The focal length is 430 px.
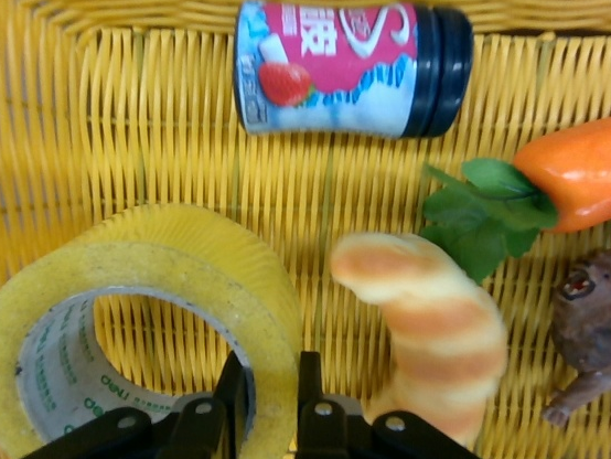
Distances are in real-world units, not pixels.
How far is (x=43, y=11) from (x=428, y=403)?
22.6cm

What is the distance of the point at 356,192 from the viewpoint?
200 mm

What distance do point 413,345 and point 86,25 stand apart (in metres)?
0.19

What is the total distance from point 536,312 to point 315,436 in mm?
153

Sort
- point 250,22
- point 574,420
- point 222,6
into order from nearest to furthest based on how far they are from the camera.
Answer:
1. point 250,22
2. point 222,6
3. point 574,420

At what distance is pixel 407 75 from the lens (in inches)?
5.50

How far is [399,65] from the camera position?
0.456 ft

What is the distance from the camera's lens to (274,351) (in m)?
0.13

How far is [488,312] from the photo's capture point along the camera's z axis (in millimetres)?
179

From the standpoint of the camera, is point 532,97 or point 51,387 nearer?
point 51,387

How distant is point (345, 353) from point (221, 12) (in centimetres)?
16.8

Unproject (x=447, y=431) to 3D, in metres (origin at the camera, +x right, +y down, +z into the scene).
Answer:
(0.062, 0.089, 0.188)

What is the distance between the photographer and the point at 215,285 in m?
0.12

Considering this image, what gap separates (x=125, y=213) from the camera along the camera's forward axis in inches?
5.84

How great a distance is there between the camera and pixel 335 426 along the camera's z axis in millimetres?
111

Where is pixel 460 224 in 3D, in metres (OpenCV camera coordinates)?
(0.067, -0.002, 0.183)

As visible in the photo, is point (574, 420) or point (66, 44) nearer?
point (66, 44)

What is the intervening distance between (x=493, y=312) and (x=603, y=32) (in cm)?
12.7

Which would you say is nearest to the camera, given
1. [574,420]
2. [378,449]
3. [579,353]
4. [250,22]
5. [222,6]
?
[378,449]

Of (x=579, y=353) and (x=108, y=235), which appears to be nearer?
(x=108, y=235)

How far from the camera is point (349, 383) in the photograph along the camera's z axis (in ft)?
0.73

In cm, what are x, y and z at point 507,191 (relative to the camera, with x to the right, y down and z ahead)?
(8.2, -1.5, 17.1)
